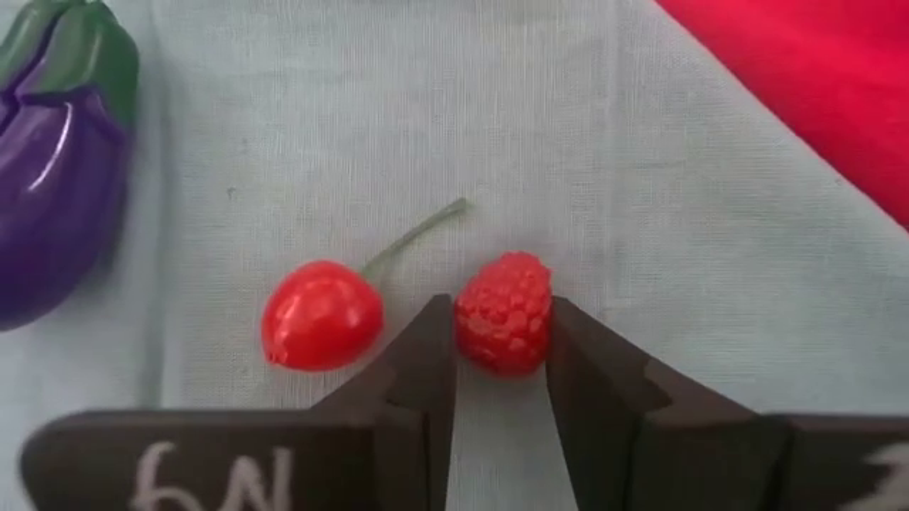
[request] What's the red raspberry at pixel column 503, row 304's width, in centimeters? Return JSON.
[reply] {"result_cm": 2.0}
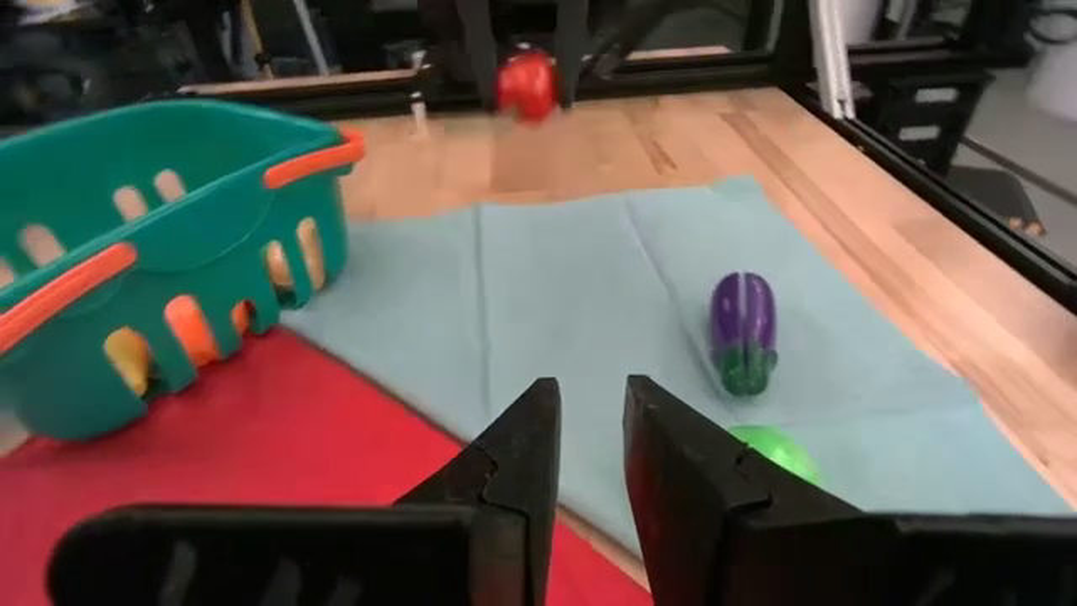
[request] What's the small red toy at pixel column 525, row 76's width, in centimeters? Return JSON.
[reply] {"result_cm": 2.0}
